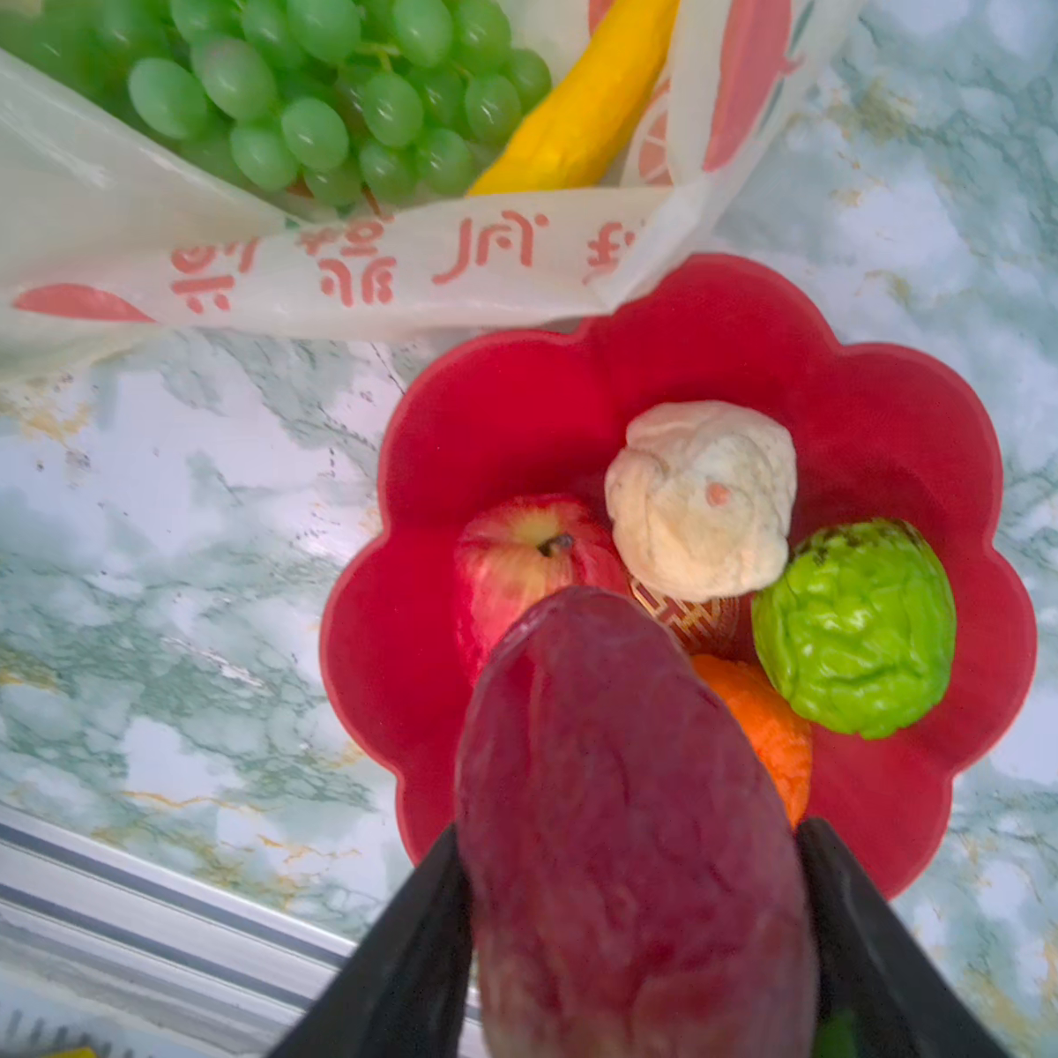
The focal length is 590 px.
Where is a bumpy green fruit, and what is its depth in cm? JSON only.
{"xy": [856, 626], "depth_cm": 19.2}
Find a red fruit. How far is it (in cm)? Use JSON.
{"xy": [532, 548], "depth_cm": 19.9}
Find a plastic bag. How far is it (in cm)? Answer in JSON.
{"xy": [92, 262], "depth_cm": 16.6}
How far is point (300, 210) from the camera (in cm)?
20.3
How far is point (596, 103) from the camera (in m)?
0.19
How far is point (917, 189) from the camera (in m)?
0.23
